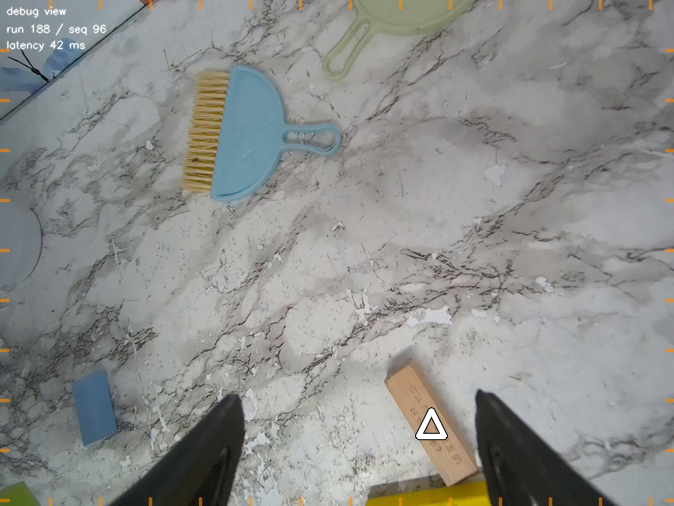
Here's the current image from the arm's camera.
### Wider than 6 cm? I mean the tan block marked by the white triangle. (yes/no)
no

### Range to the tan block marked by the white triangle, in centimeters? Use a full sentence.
Looking through the camera, the tan block marked by the white triangle is about 20.0 cm away.

